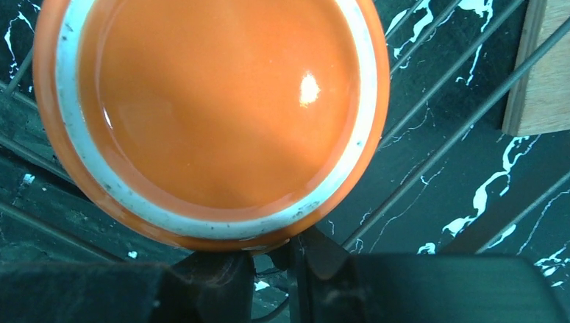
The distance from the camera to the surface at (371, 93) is 0.10 m.
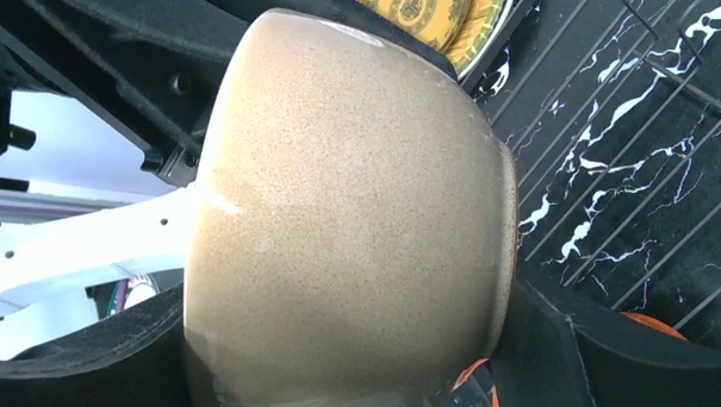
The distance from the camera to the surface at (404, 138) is 0.10 m.
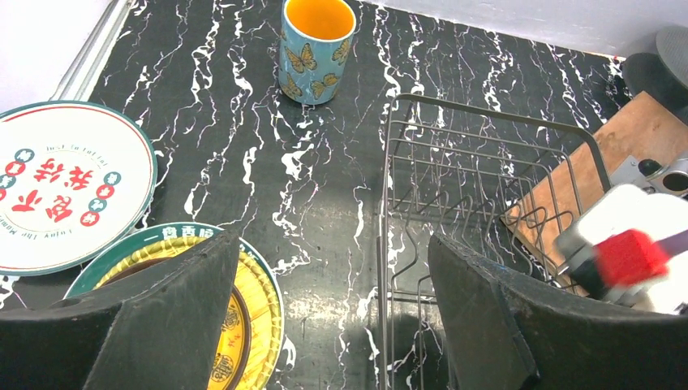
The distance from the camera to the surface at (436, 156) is 0.49 m.
